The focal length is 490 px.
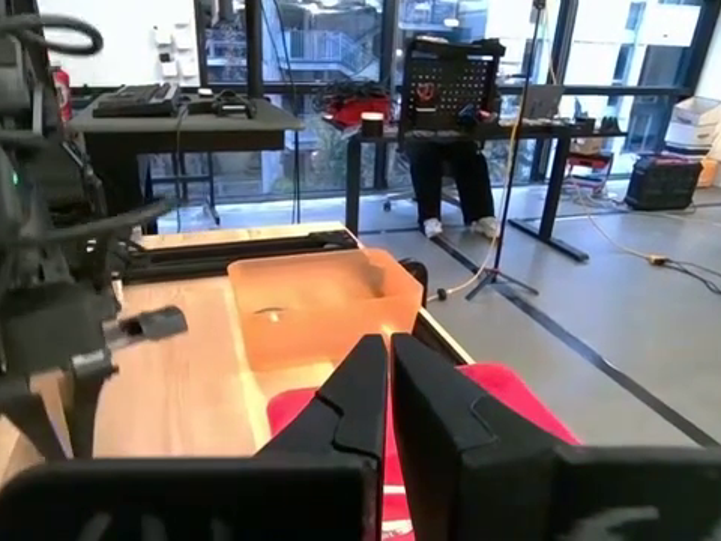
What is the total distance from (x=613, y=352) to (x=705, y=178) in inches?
143.08

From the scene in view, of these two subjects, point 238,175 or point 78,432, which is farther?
point 238,175

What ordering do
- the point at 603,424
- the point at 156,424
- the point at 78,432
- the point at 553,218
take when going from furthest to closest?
1. the point at 553,218
2. the point at 603,424
3. the point at 156,424
4. the point at 78,432

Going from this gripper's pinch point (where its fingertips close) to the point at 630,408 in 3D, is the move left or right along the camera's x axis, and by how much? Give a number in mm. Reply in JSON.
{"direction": "right", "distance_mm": 958}

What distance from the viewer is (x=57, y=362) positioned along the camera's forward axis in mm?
266

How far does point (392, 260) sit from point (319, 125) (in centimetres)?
310.8

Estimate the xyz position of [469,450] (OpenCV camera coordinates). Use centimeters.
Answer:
(1.3, 2.2, 5.9)

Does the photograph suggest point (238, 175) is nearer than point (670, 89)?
Yes

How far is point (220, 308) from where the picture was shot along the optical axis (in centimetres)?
57.0

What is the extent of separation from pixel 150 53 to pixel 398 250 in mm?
1874

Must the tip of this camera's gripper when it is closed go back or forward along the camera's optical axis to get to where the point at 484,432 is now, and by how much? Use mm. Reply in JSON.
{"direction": "back", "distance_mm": 46}

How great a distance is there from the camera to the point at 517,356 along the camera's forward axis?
202.7 cm

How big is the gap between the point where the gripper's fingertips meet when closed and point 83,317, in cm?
23.0

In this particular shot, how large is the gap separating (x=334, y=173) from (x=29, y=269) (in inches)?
134.92

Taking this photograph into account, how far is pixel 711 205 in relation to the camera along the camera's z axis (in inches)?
166.21

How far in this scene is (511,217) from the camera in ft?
11.696

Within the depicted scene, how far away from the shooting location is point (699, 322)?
2.370 meters

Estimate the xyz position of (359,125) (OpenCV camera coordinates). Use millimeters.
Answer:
(-6, -698, 2339)

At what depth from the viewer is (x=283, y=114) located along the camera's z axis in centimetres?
108.0

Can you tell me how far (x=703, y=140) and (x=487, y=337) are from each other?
3974mm

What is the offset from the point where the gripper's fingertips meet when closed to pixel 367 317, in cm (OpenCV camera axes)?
(0.0, 2.8, 36.6)

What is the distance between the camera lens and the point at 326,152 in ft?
11.651

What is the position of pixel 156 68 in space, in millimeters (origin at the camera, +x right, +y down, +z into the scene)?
(-1210, -1199, 2816)

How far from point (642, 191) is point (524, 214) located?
3.565 ft

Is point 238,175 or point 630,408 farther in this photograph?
point 238,175

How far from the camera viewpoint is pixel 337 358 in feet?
1.595

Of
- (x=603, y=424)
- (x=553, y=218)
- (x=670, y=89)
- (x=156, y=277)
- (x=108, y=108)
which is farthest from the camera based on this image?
(x=670, y=89)
